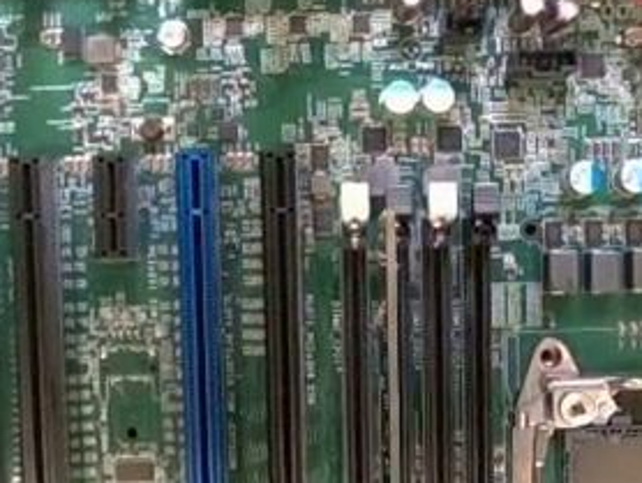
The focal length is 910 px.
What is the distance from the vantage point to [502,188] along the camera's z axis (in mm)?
234

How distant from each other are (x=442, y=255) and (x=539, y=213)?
0.028 m

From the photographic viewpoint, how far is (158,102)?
0.234 metres

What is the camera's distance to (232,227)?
233 millimetres

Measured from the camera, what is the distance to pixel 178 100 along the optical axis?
0.768 ft

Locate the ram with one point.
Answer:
[393,394]

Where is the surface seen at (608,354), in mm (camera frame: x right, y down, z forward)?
(74, 29, 232)

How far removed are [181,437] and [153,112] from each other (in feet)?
0.273

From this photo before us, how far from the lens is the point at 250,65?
0.234 metres

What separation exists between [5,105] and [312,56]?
7.9 centimetres

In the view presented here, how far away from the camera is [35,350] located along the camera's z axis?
0.742 feet

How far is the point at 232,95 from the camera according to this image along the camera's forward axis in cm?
23.4

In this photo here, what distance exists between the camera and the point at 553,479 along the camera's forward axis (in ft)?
0.756

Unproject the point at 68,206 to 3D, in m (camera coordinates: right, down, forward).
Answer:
(-0.064, -0.009, 0.233)

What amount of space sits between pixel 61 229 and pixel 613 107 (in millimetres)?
144
